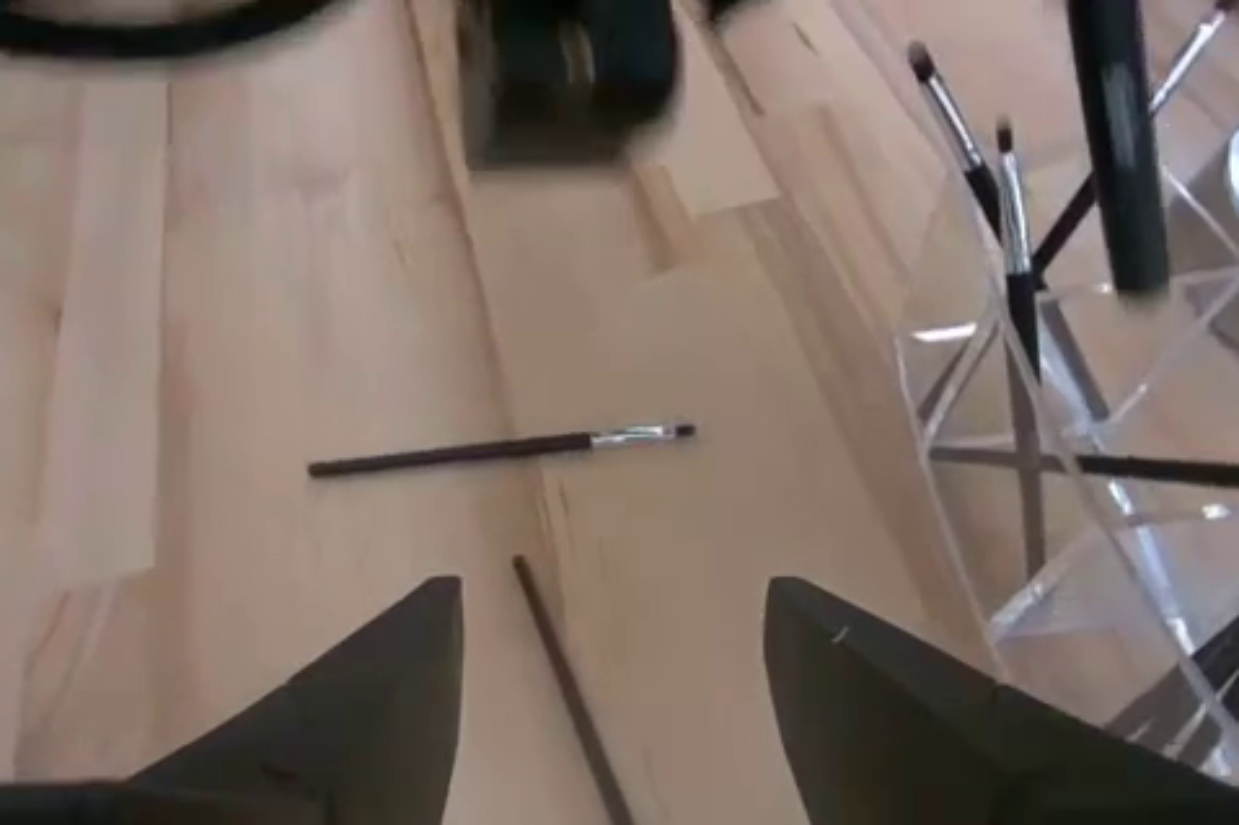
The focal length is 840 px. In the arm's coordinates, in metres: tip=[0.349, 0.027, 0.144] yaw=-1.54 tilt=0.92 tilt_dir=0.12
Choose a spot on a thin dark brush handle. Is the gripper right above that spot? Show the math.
Thin dark brush handle: pixel (567, 440)
Where the gripper would land: (645, 819)
Offset right in the picture ≈ -0.020 m
Offset up in the picture ≈ 0.130 m
Picture right, in the arm's axes = (cos(yaw), sin(yaw)) = (cos(-1.54), sin(-1.54)) = (0.031, -1.000)
Picture up, in the arm's axes = (-sin(yaw), cos(yaw)) = (1.000, 0.031)
Move = offset right × picture right + offset up × picture up = -0.020 × (0.031, -1.000) + 0.130 × (1.000, 0.031) = (0.129, 0.024) m
Target = tip + move = (0.349, 0.027) + (0.129, 0.024) = (0.478, 0.051) m
Length of the move = √(0.129² + 0.024²) = 0.131 m
Lined up (within 0.02 m)? 0.131 ≥ 0.02, so no
